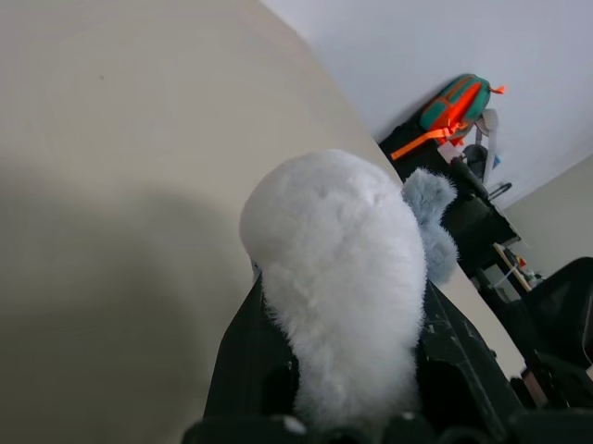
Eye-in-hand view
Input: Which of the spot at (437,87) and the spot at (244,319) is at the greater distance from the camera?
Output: spot at (437,87)
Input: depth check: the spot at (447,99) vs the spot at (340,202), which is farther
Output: spot at (447,99)
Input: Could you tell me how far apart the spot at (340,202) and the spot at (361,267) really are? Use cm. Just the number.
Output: 1.3
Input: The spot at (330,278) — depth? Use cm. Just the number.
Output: 6.3
